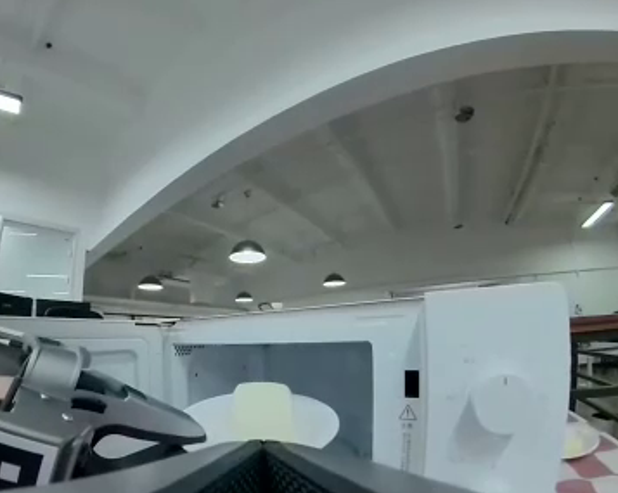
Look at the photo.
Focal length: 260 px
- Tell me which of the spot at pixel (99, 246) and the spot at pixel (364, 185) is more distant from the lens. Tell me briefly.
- The spot at pixel (364, 185), it's more distant.
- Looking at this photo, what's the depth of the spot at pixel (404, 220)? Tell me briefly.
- Looks like 4.69m.
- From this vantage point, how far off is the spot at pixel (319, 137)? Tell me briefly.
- 3.05m.
